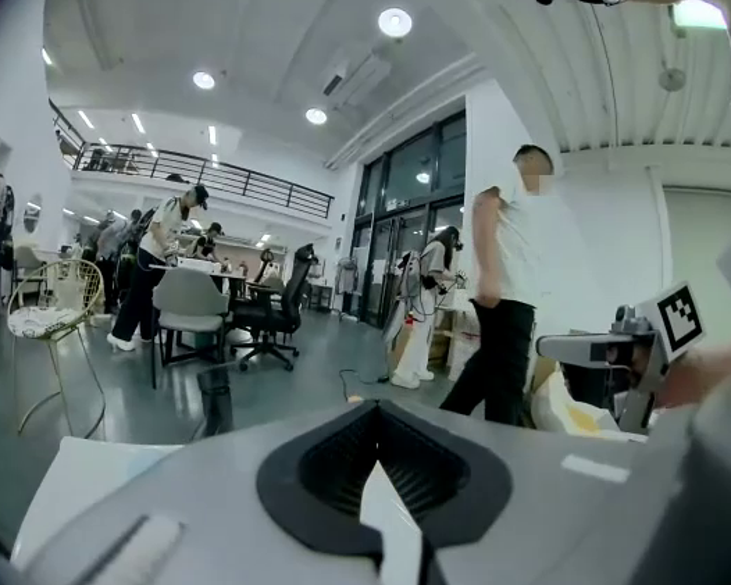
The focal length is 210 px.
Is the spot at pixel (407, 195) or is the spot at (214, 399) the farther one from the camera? The spot at pixel (407, 195)
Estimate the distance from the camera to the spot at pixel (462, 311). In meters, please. 2.43 meters
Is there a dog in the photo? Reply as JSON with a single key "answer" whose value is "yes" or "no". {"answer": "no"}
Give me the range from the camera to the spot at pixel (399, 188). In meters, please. 4.57 meters
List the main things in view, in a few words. People, chairs, a table, ceiling lights, a balcony railing, tall windows, a black-and-white square marker, a black gripper part
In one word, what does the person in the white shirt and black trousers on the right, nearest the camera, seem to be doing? Walking
